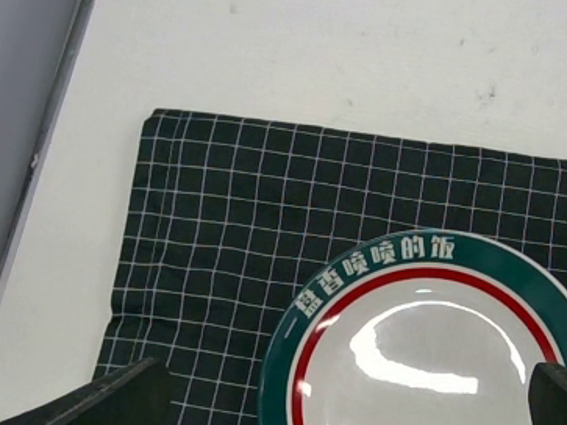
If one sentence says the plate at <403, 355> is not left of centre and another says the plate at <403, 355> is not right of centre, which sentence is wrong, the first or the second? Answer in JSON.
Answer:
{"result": "the second"}
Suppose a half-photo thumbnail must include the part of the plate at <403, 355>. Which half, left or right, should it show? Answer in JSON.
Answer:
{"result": "right"}
